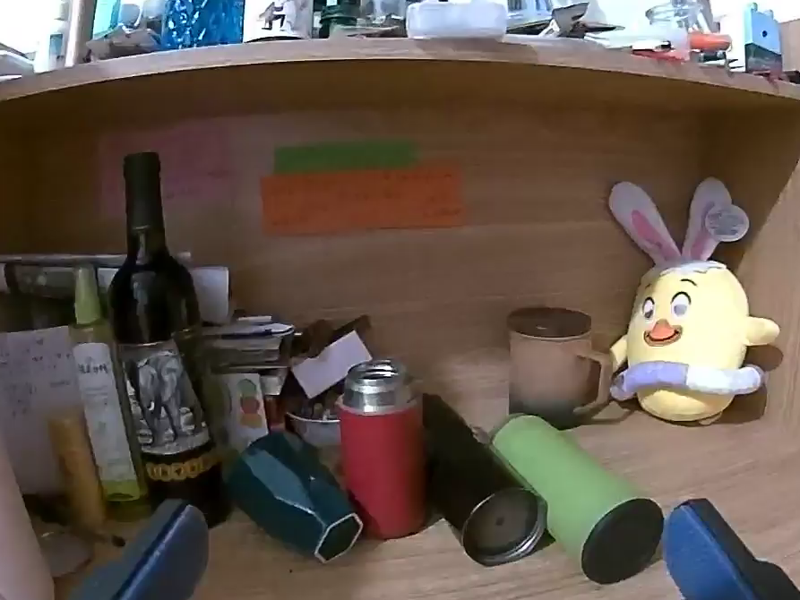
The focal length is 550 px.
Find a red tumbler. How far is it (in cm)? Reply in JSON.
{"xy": [380, 413], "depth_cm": 37.3}
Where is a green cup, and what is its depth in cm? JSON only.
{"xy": [604, 522], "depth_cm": 32.2}
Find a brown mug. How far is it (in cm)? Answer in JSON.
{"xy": [549, 340], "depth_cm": 54.8}
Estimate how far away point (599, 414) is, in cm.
61.7
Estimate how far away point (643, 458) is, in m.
0.510
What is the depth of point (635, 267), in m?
0.651
